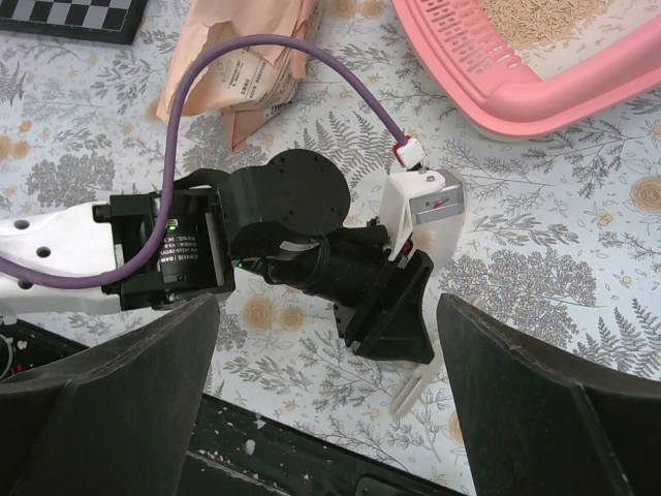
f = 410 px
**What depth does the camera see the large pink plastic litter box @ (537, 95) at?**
35.3 cm

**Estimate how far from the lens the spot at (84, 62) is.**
61.4 cm

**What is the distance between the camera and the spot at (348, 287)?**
31.5 cm

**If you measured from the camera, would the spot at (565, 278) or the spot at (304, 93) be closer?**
the spot at (565, 278)

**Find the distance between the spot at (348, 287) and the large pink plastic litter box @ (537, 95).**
23.9 cm

